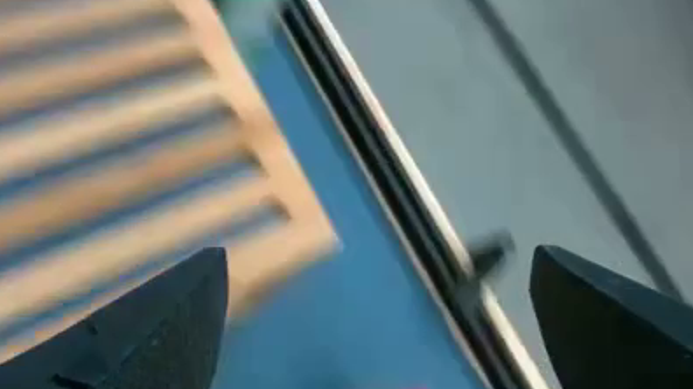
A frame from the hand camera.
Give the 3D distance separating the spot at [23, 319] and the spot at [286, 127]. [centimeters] 28.4
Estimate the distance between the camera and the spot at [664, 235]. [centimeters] 171.1
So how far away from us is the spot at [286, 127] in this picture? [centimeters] 46.5
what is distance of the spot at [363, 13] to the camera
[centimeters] 163.1
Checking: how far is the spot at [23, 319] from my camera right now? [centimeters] 21.0
